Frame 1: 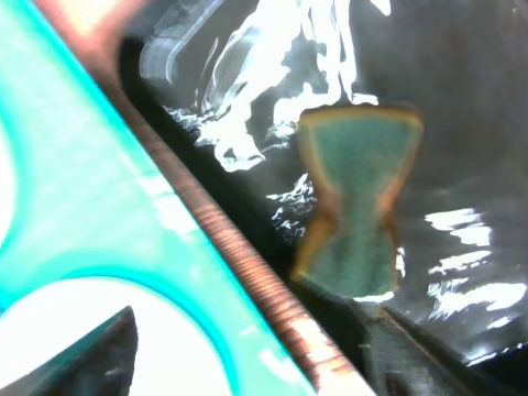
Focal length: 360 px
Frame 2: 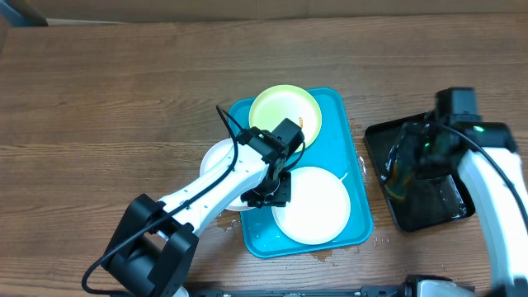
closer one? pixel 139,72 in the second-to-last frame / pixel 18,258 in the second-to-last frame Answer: Between pixel 139,72 in the second-to-last frame and pixel 18,258 in the second-to-last frame, the one that comes first in depth is pixel 139,72 in the second-to-last frame.
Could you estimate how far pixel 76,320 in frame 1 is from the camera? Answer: Along the camera's viewing axis, pixel 76,320 in frame 1 is 27.0 centimeters out.
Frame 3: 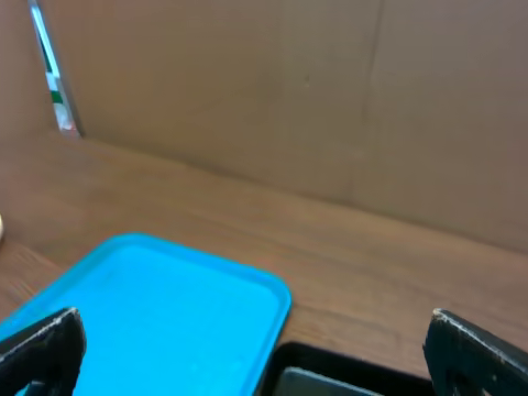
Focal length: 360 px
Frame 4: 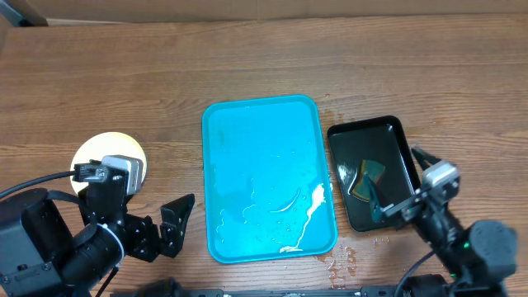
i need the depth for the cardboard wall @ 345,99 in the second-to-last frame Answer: As far as I can tell, the cardboard wall @ 345,99 in the second-to-last frame is 60.3 centimeters from the camera.
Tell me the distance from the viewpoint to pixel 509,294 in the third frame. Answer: Pixel 509,294 in the third frame sits 50.6 centimeters from the camera.
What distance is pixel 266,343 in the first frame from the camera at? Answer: The range from the camera to pixel 266,343 in the first frame is 24.3 centimeters.
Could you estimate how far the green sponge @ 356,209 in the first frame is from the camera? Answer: The green sponge @ 356,209 in the first frame has a depth from the camera of 19.8 centimeters.
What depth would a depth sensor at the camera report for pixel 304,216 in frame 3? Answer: Pixel 304,216 in frame 3 has a depth from the camera of 66.3 centimeters.
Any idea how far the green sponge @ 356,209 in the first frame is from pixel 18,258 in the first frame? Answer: Going straight from the green sponge @ 356,209 in the first frame to pixel 18,258 in the first frame covers 25.6 centimeters.
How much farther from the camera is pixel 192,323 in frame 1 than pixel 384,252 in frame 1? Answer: Depth-wise, pixel 192,323 in frame 1 exceeds pixel 384,252 in frame 1 by 4.7 centimeters.
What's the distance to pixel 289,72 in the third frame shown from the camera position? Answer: Along the camera's viewing axis, pixel 289,72 in the third frame shown is 62.5 centimeters out.
